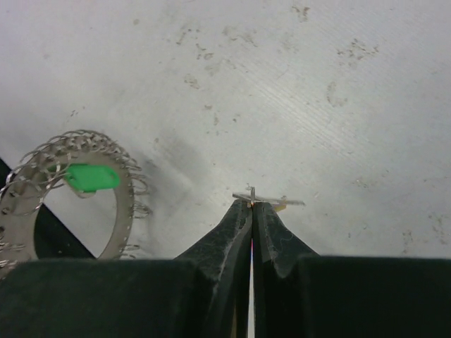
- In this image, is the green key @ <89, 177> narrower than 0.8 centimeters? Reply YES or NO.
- NO
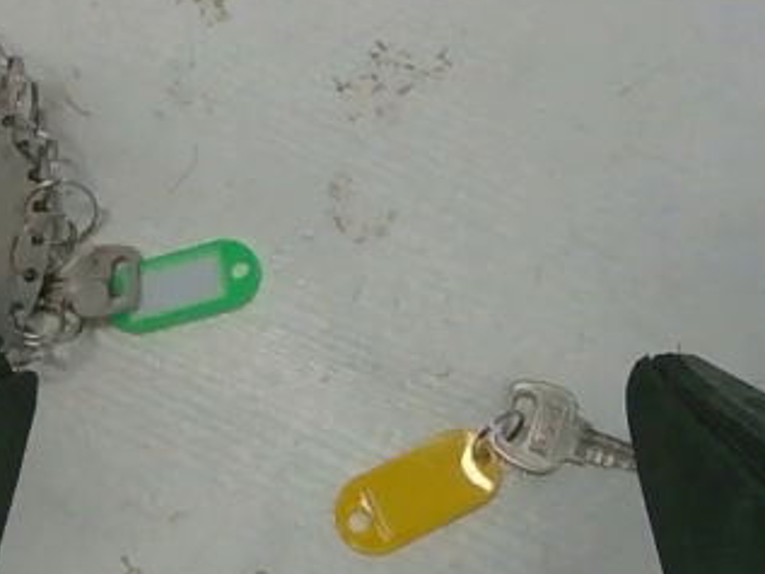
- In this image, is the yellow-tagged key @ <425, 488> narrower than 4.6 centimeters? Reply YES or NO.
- YES
